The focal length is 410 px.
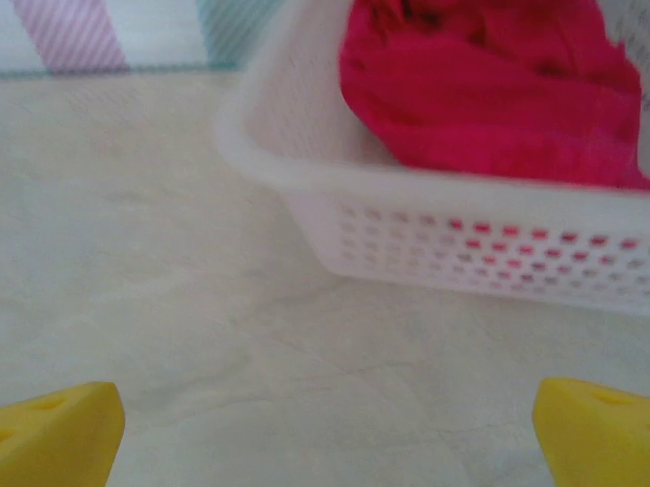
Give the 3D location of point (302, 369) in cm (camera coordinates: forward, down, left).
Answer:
(19.9, 6.1, 1.1)

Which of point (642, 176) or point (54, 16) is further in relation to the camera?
point (54, 16)

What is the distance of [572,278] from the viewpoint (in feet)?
0.606

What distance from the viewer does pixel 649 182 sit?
0.741ft

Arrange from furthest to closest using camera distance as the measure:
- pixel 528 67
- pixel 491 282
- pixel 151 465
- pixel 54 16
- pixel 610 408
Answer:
1. pixel 54 16
2. pixel 528 67
3. pixel 491 282
4. pixel 151 465
5. pixel 610 408

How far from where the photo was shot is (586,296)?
199 mm

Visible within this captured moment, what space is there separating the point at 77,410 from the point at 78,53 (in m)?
0.466

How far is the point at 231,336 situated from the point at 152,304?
5.1 cm

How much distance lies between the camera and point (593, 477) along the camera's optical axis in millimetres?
75

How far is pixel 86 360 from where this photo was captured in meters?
0.205

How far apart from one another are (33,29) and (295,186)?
43.5 centimetres

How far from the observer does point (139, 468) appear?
0.172m

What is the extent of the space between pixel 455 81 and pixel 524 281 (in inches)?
4.62

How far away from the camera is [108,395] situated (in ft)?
0.289

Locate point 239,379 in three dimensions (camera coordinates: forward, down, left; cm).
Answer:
(19.7, 6.5, 4.1)

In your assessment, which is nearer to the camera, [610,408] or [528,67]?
[610,408]

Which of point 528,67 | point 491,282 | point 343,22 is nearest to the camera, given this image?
point 491,282

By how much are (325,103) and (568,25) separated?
0.151 metres

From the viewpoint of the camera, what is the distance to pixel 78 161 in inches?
12.31

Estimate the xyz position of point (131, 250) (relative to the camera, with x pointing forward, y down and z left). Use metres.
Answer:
(0.252, 0.004, 0.119)

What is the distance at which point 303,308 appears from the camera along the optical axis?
0.222 m

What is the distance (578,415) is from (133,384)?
7.36 inches
